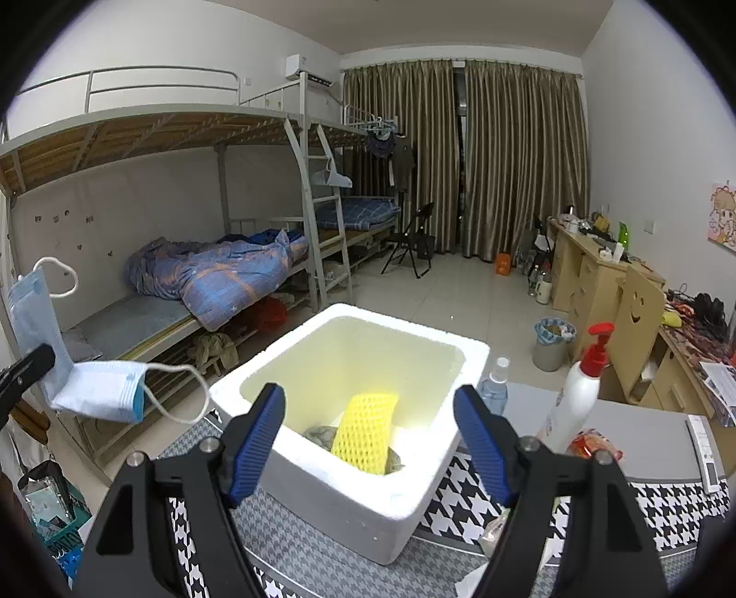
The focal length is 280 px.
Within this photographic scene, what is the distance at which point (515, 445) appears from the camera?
74mm

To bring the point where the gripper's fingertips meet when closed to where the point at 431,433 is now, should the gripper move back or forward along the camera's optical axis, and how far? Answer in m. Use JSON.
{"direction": "forward", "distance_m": 0.031}

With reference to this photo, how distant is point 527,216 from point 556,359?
7.631ft

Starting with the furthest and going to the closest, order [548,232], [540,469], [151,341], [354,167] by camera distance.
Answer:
[354,167], [548,232], [151,341], [540,469]

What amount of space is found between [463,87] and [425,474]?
13.558 feet

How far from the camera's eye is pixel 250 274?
1331mm

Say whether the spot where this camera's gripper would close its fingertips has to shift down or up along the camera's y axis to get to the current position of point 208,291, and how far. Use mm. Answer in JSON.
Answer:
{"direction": "up", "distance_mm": 136}

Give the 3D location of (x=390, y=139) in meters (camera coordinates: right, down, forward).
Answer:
(0.222, -1.787, 2.498)

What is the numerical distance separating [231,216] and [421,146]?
2.511 metres

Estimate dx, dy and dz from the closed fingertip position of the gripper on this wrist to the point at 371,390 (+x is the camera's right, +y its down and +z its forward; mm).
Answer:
(3, 54, 193)

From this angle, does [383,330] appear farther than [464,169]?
No

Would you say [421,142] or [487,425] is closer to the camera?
[487,425]

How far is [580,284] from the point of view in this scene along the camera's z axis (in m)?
1.556

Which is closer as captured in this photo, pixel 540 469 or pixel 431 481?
pixel 540 469

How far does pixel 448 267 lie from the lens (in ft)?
10.546

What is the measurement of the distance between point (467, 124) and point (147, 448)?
433.2 centimetres

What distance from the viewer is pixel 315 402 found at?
295 mm

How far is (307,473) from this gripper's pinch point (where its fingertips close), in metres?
0.064

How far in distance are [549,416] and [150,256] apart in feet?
6.969

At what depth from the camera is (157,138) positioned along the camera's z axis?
44.62 inches

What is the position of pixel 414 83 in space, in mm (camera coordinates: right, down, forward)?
(604, -3047, 2785)

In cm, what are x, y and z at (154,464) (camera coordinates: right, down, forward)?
(-6.9, 4.9, 6.1)

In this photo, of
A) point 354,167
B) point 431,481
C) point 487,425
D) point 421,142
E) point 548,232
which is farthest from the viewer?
point 354,167

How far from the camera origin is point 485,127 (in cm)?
272.7

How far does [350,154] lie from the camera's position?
3.604m

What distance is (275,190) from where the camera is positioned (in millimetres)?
2764

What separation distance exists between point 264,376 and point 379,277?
272.1 centimetres
